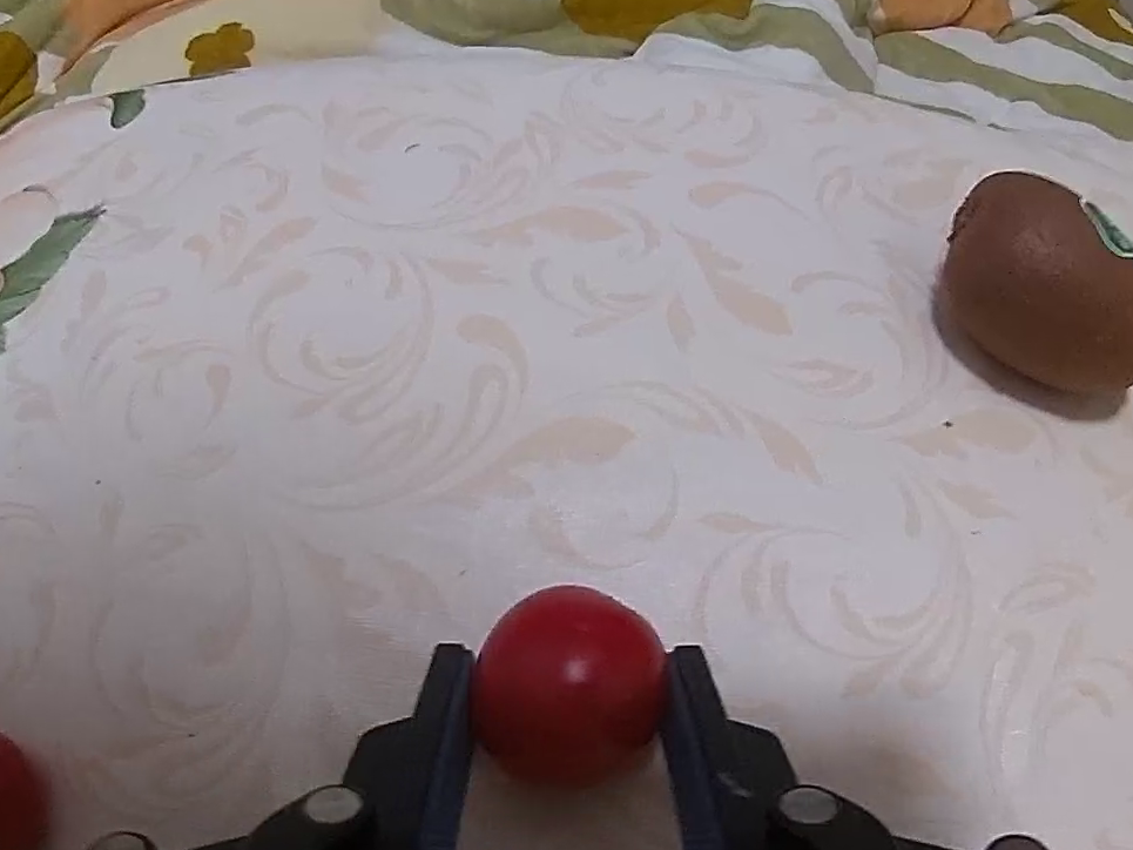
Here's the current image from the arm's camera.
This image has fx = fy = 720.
If one sentence says the brown kiwi is not left of centre and another says the brown kiwi is not right of centre, which sentence is wrong, the second or the first?
Answer:
The second.
Which side of the photo is the brown kiwi not on, left or right?
Answer:
Left.
Suppose the image is a map with north at the bottom. Is the small red fruit near (571, 669) north of the brown kiwi?
Answer:
Yes.
